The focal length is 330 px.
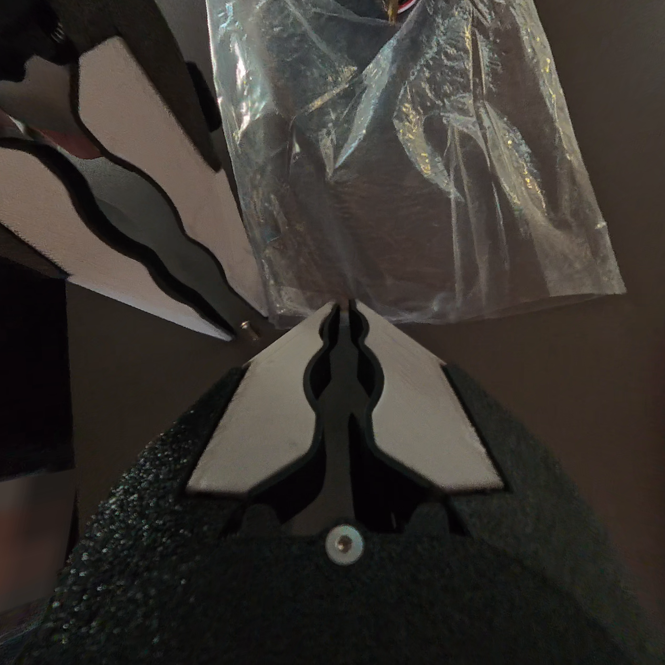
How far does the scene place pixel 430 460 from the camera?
0.222ft

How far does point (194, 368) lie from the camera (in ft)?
0.539

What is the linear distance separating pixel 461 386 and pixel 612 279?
0.345ft

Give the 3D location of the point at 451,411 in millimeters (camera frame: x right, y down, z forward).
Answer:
(30, 20, 79)

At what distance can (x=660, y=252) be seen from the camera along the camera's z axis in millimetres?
133

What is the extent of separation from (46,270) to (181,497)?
0.336 ft

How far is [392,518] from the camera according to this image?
13.4 centimetres

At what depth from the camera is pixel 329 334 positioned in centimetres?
11.8

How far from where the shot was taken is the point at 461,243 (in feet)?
0.488

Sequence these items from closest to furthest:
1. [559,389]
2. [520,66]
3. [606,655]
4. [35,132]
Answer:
1. [606,655]
2. [559,389]
3. [520,66]
4. [35,132]

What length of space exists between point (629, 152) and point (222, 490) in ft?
0.681

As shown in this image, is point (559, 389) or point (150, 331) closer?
point (559, 389)

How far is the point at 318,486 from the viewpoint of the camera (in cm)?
7.6

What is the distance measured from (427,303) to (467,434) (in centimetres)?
8.4

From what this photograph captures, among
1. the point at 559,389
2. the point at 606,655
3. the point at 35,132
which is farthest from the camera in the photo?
the point at 35,132

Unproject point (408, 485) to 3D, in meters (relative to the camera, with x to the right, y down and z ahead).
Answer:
(0.016, 0.031, 0.065)

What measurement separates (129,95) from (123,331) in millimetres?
113

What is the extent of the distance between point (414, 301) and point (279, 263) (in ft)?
0.226

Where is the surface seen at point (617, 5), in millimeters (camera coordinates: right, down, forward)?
(140, -160, 155)

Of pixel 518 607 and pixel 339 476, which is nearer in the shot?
pixel 518 607

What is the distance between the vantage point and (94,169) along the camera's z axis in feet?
0.633

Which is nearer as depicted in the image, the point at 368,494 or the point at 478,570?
the point at 478,570

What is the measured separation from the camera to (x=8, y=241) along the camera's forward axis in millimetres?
111
